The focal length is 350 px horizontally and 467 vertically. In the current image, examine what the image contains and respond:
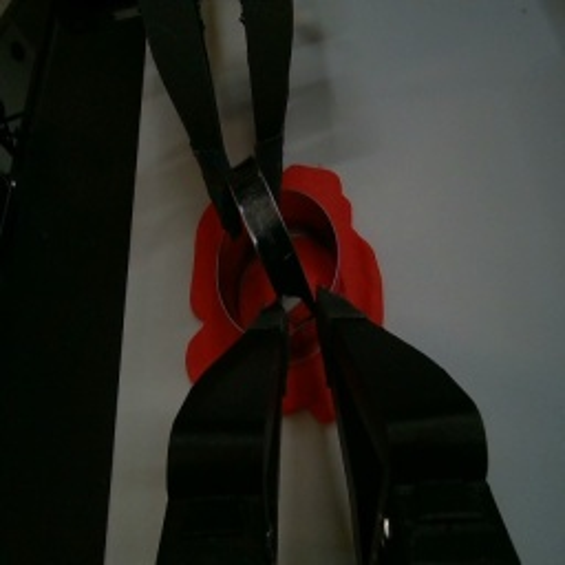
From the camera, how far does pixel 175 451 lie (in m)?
0.070

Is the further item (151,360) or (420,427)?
(151,360)

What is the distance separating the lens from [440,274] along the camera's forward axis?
0.596ft

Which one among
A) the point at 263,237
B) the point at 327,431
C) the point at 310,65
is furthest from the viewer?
the point at 310,65

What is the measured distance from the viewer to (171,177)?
233 millimetres

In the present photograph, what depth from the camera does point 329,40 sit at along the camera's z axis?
9.37 inches

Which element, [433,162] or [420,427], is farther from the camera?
[433,162]

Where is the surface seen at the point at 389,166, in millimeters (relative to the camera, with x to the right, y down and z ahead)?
(64, -52, 205)

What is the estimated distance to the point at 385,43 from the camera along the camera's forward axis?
23.1cm

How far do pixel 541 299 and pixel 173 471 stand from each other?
0.182m

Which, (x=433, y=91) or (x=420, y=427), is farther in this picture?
(x=433, y=91)

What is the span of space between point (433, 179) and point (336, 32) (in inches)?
4.27

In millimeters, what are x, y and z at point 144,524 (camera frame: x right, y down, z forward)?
(-71, 94, 177)

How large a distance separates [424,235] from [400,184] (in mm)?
27

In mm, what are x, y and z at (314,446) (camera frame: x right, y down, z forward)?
(16, 60, 168)

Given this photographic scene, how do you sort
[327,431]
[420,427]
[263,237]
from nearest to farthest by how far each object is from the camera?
[420,427] → [263,237] → [327,431]

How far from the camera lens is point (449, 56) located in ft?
0.718

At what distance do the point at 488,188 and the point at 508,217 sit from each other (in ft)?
0.052

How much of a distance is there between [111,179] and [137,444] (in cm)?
14.1

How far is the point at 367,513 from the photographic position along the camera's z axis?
100mm

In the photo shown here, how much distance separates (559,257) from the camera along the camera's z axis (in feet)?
0.568

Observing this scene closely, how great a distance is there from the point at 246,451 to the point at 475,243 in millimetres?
163

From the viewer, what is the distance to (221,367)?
9.6cm
